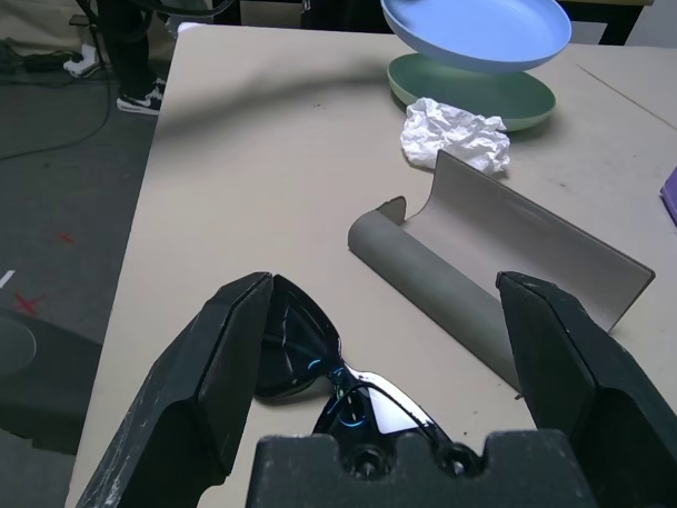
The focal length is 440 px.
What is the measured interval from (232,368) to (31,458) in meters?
1.073

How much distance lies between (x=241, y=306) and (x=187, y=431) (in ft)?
0.101

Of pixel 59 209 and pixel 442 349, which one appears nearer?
pixel 442 349

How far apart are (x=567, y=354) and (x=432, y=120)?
1.063 feet

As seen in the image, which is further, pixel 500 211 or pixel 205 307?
pixel 500 211

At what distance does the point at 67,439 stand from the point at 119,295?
255 mm

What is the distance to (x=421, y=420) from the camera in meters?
0.194

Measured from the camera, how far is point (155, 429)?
0.071 meters

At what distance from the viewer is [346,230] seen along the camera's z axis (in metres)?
0.311

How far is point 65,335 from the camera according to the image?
399 millimetres

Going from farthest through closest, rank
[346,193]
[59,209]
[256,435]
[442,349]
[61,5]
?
1. [61,5]
2. [59,209]
3. [346,193]
4. [442,349]
5. [256,435]

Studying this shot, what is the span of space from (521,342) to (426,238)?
0.210 m

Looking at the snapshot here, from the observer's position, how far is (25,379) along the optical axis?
0.349 meters

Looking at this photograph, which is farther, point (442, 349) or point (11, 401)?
point (11, 401)

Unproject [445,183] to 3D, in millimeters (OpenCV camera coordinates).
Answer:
(77, -51, 315)

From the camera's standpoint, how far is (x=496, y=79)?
1.784 ft

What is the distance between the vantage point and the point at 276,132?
1.333 ft

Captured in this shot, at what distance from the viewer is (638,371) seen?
80 millimetres

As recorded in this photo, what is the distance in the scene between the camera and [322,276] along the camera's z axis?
10.81 inches

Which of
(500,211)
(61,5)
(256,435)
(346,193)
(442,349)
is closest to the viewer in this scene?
(256,435)

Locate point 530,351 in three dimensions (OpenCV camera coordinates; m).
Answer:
(0.045, 0.023, 0.103)

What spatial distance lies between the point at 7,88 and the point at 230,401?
8.295 ft

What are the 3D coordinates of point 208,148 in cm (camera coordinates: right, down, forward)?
(-11.1, -9.0, 37.2)
